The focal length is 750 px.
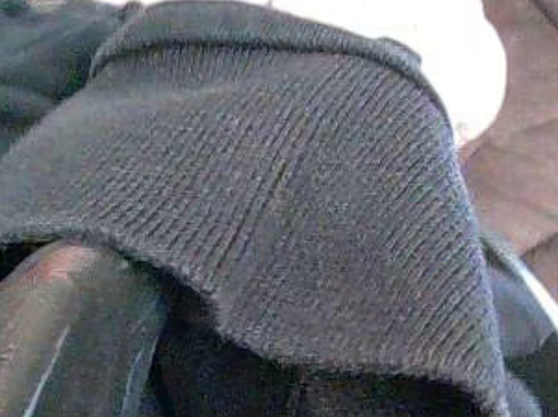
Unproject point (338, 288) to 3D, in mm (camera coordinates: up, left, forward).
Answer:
(-10, -7, 90)

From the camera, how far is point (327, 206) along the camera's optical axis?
95mm

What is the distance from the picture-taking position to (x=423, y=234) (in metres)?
0.096

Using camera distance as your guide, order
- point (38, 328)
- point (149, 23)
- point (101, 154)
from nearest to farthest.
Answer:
point (38, 328)
point (101, 154)
point (149, 23)

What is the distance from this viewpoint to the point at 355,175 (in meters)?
0.099

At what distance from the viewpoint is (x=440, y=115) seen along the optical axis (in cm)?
12.4

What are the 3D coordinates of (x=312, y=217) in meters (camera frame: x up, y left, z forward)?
(-0.001, -0.004, 0.093)

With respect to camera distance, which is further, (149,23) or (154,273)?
(149,23)

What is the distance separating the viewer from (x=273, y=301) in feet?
0.287

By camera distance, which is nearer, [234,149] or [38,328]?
[38,328]

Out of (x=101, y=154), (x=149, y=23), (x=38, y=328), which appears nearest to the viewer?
(x=38, y=328)

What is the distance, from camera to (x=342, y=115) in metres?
0.105

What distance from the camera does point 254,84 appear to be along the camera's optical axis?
10.9 centimetres

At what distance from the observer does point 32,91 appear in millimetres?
134

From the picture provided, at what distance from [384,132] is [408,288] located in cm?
2.5

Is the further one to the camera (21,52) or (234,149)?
(21,52)

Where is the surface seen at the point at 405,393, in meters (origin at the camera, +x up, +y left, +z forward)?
(-0.026, -0.017, 0.102)

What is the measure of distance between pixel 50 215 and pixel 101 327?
0.016 m

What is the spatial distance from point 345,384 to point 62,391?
47 mm

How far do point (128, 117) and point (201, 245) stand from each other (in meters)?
0.025

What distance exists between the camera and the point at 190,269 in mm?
82

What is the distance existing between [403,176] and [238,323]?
32mm
